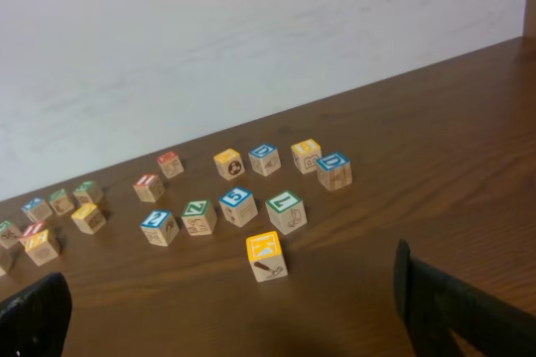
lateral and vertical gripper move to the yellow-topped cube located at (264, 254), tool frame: right 1 inch; down 4 inches
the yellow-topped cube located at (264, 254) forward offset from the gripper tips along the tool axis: 6 inches
